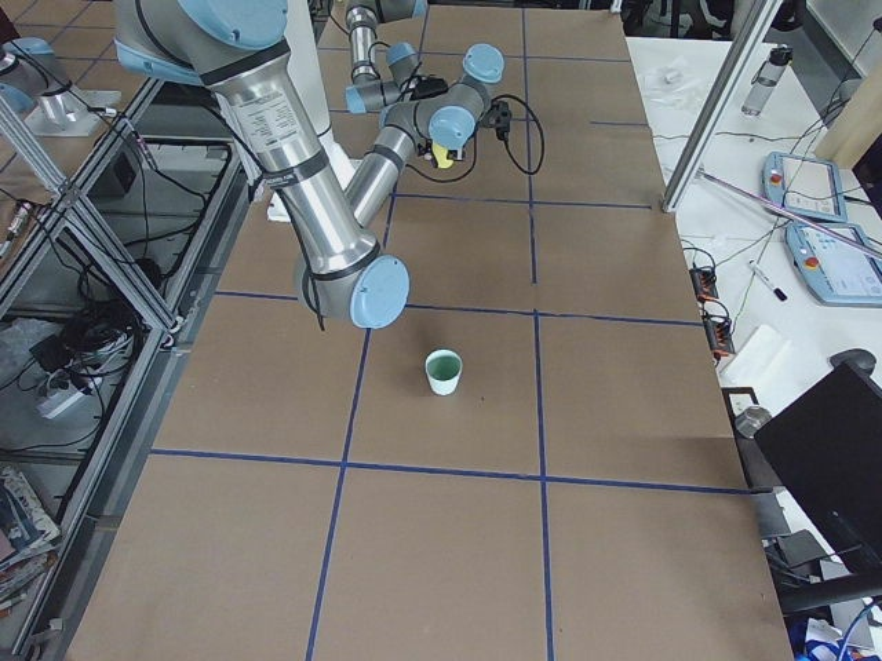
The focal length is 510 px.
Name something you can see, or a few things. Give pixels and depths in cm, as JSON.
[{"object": "black monitor", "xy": [822, 452], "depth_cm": 84.1}, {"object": "clear water bottle", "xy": [769, 73], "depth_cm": 181.0}, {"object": "aluminium frame post", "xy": [757, 24], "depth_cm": 101.6}]
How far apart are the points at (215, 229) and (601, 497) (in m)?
2.228
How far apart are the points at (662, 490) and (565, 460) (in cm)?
18.9
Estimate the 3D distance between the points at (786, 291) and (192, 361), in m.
1.552
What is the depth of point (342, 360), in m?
1.161
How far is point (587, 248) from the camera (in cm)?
136.5
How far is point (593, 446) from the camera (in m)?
1.048
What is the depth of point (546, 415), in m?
1.086
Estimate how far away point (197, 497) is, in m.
0.986
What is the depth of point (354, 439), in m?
1.056
